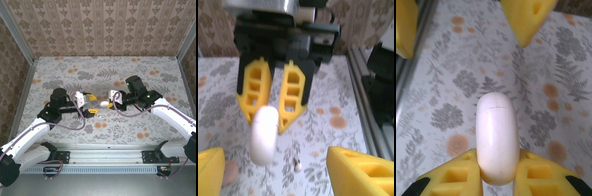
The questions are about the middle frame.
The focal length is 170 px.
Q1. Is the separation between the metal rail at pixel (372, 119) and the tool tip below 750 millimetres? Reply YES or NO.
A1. YES

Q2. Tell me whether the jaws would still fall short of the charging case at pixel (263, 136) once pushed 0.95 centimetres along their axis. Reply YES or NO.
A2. YES

